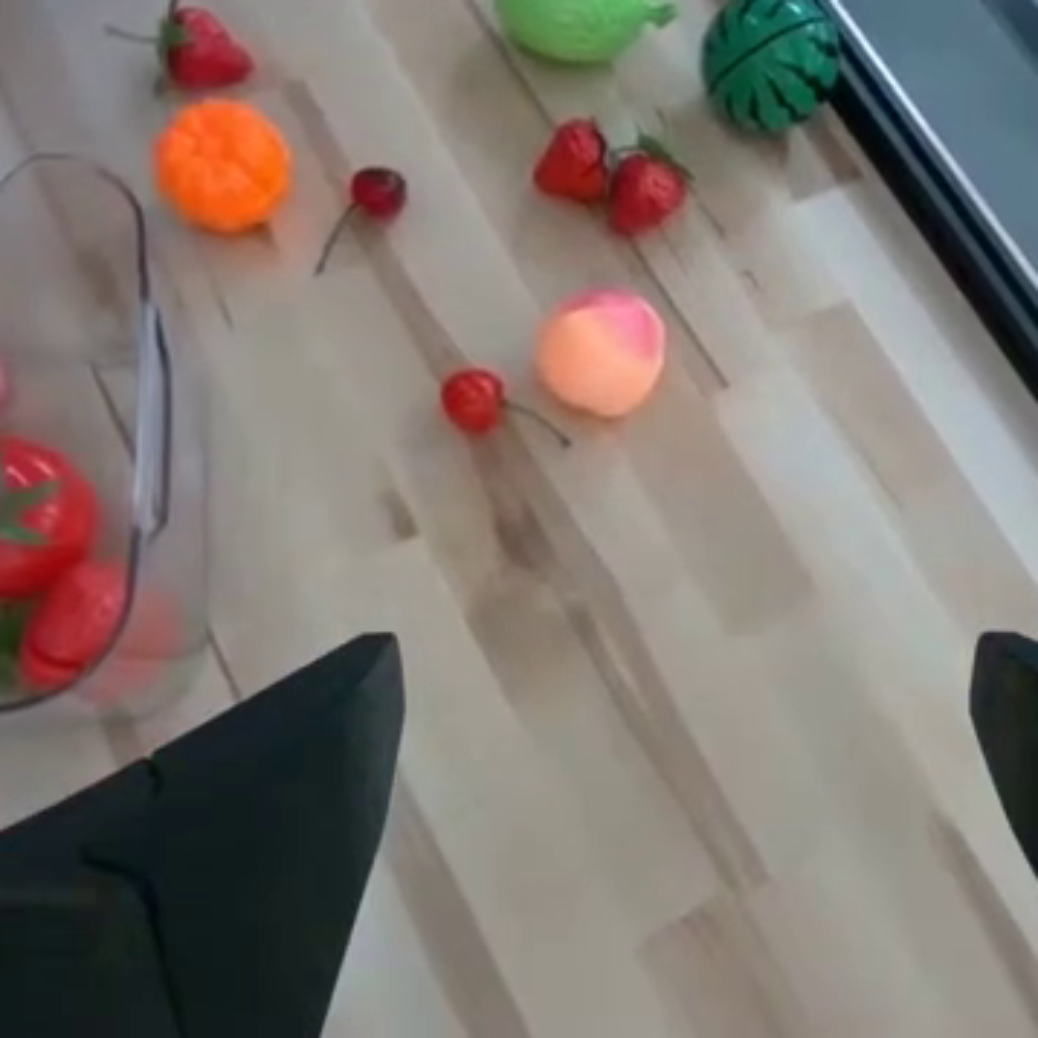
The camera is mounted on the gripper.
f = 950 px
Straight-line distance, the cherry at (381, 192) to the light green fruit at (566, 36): 11 cm.
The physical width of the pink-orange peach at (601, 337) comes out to 5 cm.
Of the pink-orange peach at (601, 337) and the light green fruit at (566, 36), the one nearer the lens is the pink-orange peach.
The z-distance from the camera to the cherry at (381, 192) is 40 cm.
